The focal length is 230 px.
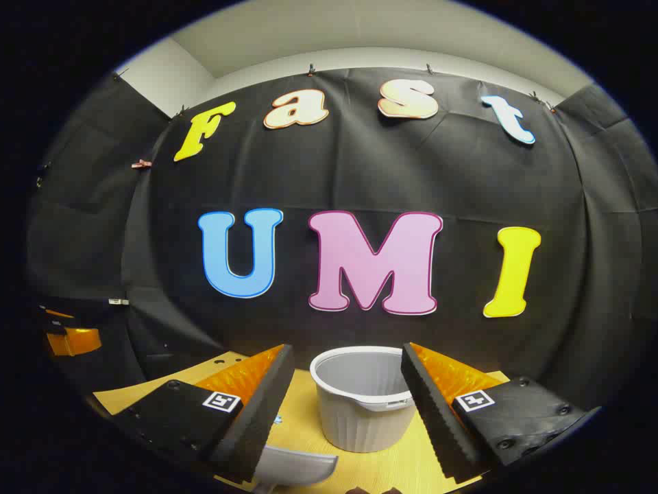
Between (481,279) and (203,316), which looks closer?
(481,279)

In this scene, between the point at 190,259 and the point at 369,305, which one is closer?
the point at 369,305

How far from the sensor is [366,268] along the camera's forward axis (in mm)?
512

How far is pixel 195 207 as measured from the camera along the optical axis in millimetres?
653

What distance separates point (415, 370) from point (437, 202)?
471mm

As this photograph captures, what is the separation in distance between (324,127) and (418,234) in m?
0.44

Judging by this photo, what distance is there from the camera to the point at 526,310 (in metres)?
0.37

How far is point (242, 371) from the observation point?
0.323 ft

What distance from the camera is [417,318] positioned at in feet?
1.57

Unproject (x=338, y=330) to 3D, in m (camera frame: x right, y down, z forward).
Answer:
(0.024, 0.254, 0.551)

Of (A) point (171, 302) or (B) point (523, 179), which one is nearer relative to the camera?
(B) point (523, 179)

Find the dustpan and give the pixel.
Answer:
[293, 466]

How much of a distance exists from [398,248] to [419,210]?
11.7 cm

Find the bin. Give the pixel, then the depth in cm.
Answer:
(363, 398), 21.7 cm

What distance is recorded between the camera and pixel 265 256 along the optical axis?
0.60 meters

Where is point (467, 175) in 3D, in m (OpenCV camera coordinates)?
(0.342, -0.208, 0.440)

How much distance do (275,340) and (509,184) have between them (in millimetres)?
852

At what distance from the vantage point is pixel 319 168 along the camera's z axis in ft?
1.84

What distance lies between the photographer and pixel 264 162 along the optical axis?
0.61 meters
